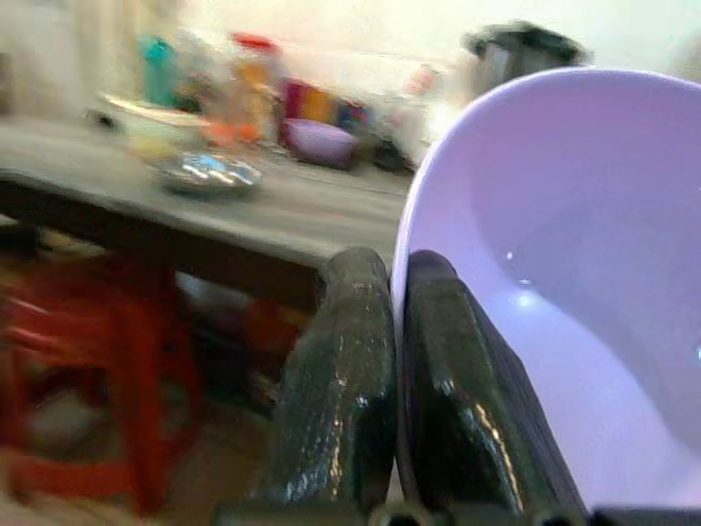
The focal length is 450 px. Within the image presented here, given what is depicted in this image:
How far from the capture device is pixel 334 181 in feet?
2.671

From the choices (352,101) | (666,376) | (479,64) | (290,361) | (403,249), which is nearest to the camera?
(290,361)

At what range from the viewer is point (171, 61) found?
43.10 inches

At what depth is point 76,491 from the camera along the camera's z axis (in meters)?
0.907

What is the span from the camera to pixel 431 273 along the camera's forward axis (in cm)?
8.0

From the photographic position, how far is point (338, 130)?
3.453 ft

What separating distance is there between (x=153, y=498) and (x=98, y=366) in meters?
0.301

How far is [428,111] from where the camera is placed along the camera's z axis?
2.765 feet

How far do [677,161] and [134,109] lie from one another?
1.053 metres

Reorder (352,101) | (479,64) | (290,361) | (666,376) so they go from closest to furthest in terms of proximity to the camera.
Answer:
1. (290,361)
2. (666,376)
3. (479,64)
4. (352,101)

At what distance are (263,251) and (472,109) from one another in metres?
0.418

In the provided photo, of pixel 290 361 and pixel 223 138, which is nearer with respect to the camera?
pixel 290 361

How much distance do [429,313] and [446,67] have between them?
3.524 feet

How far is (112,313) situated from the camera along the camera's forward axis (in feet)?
2.725

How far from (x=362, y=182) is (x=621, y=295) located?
70.9cm

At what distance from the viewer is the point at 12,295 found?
83.7 centimetres

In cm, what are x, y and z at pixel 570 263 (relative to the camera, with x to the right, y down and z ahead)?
(6.8, 0.3, 13.7)

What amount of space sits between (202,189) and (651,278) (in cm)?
54.6

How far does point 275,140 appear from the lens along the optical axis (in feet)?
3.670

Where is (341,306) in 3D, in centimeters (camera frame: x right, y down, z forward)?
(-0.1, 0.8, 6.9)

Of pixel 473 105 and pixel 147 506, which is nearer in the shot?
pixel 473 105

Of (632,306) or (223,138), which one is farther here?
(223,138)

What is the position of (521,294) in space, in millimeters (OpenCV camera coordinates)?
(53, 12, 137)
